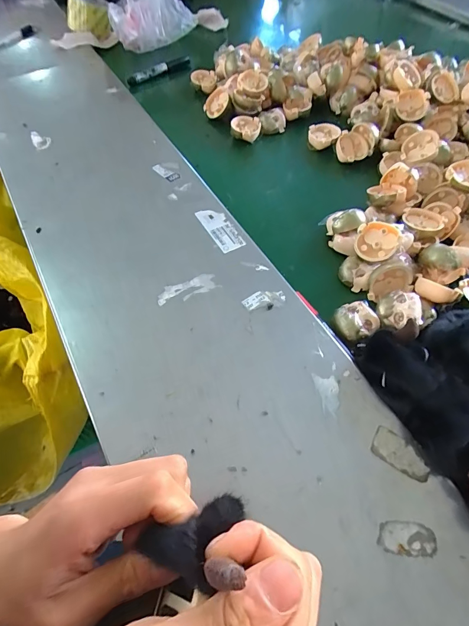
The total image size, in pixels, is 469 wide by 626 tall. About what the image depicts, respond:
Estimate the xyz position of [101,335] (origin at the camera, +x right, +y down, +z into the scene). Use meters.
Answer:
(-0.140, 0.023, 0.373)

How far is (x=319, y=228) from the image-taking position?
0.473 metres

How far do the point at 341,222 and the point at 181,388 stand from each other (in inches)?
11.31

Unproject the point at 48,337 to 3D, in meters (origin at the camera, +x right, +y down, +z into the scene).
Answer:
(-0.259, 0.034, 0.495)

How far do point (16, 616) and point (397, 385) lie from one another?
305mm

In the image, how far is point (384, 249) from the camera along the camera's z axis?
412 millimetres

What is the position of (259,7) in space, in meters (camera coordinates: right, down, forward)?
(0.085, -1.028, 1.195)

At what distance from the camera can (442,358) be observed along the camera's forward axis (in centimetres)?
33.2

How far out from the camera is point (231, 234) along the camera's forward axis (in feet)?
1.458

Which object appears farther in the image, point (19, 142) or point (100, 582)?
point (19, 142)

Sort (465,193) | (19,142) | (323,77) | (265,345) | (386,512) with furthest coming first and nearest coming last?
(323,77), (19,142), (465,193), (265,345), (386,512)

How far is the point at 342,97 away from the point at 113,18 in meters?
0.482

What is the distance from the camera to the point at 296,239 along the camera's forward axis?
1.566 feet

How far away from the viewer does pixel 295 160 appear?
22.28 inches

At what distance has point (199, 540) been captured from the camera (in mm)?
161

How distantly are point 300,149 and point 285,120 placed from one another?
0.066 meters

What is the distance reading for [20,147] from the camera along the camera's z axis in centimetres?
54.2

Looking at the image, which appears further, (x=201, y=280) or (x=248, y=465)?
(x=201, y=280)

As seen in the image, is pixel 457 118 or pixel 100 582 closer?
pixel 100 582

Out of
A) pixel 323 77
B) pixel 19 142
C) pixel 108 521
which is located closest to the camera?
pixel 108 521

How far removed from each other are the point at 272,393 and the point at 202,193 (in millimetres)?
292

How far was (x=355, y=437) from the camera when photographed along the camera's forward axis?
31.1cm

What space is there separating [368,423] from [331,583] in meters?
0.125
